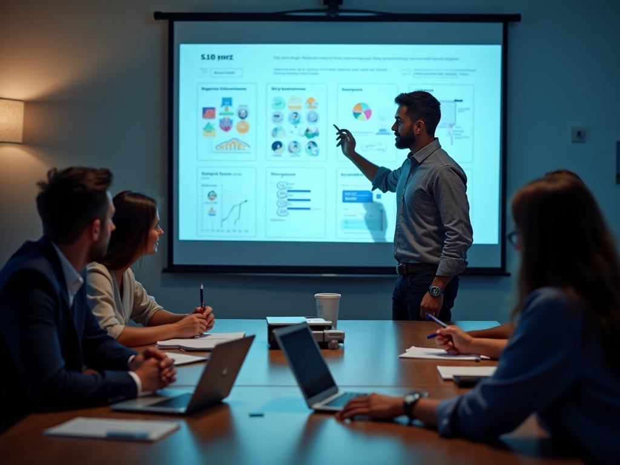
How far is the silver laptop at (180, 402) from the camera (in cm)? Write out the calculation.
Opposite edges: (122, 411), (254, 334)
Real size ≈ 35.1 cm
Apparent size = √((254 - 122)² + (411 - 334)²) = 153 px
Focal length ≈ 690 px
Depth = focal length × real size / apparent size = 690 × 35.1 / 153 = 158.3 cm
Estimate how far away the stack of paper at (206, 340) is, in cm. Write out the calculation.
Opposite edges: (158, 348), (245, 335)
Real size ≈ 29.7 cm
Apparent size = √((245 - 158)² + (348 - 335)²) = 88 px
Depth = focal length × real size / apparent size = 690 × 29.7 / 88 = 232.9 cm
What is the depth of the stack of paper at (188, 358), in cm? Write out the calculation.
Opposite edges: (165, 353), (207, 358)
Real size ≈ 12.7 cm
Apparent size = √((207 - 165)² + (358 - 353)²) = 42 px
Depth = focal length × real size / apparent size = 690 × 12.7 / 42 = 208.6 cm
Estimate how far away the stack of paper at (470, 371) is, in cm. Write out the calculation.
Opposite edges: (437, 370), (495, 370)
Real size ≈ 16.1 cm
Apparent size = 495 - 437 = 58 px
Depth = focal length × real size / apparent size = 690 × 16.1 / 58 = 191.5 cm
